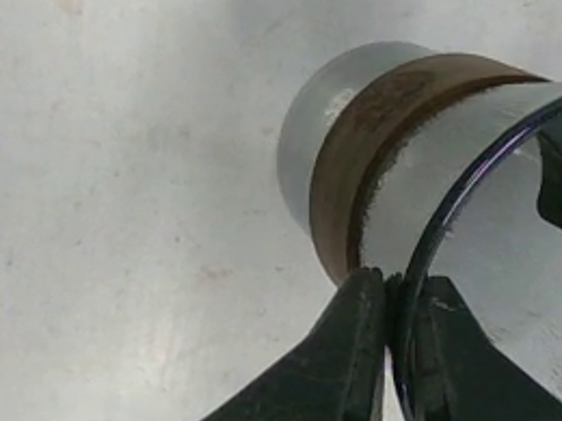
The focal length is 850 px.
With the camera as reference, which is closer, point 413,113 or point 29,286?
point 413,113

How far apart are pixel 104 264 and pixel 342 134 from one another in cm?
13.1

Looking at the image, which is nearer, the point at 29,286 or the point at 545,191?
the point at 545,191

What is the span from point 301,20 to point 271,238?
76 mm

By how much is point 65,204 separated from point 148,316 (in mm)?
49

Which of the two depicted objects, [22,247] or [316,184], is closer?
[316,184]

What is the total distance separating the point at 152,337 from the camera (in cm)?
30.6

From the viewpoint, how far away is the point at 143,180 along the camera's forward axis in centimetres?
28.5

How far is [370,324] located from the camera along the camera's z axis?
0.116 metres

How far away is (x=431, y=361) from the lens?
3.95 inches

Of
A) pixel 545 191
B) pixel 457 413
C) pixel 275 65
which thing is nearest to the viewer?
pixel 457 413

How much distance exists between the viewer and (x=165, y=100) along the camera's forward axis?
0.277 metres

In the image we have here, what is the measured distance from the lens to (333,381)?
0.095 meters

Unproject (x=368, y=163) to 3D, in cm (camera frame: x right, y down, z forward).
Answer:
(1.8, -0.9, 16.9)

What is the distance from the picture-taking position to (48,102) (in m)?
0.270

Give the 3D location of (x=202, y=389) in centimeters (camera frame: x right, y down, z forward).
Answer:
(-2.7, 6.5, 31.8)

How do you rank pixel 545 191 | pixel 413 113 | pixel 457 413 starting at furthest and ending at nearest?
1. pixel 545 191
2. pixel 413 113
3. pixel 457 413

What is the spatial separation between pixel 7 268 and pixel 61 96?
0.194 feet

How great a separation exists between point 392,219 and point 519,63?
0.562ft

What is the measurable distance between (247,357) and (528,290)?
146 millimetres

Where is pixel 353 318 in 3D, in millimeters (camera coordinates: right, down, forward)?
(10, 15, 117)

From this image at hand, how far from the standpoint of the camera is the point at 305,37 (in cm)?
28.0

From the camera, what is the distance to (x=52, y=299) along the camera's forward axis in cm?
29.3
